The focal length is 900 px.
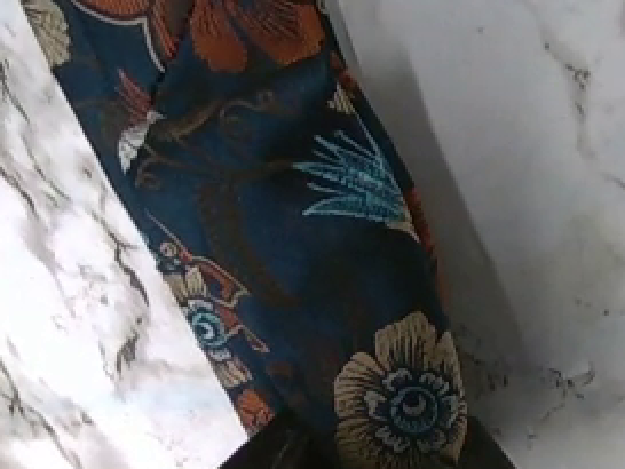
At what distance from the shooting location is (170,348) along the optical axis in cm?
15.8

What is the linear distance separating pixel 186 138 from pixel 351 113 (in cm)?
2.2

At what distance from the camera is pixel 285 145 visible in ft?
0.38

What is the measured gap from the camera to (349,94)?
11.6 cm

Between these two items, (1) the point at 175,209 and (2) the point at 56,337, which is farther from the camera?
(2) the point at 56,337

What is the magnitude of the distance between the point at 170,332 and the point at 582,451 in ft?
0.24

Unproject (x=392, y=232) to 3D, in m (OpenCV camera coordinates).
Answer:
(0.010, 0.000, 0.112)

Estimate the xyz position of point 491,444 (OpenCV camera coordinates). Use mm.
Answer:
(24, 29, 119)

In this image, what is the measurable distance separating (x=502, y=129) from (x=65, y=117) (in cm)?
6.7

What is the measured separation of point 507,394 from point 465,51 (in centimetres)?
5.5

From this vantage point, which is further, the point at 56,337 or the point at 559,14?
the point at 56,337

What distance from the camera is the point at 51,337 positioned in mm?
165

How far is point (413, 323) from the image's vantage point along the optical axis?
11.3 cm

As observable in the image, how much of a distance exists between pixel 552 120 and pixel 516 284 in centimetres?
2.6

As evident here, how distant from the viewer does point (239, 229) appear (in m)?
0.12

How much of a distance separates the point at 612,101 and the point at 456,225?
28 millimetres

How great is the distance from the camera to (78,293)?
0.521ft

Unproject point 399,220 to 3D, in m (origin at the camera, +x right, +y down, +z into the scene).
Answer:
(0.011, -0.002, 0.112)

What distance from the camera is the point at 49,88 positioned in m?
0.14

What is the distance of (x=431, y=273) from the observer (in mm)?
114
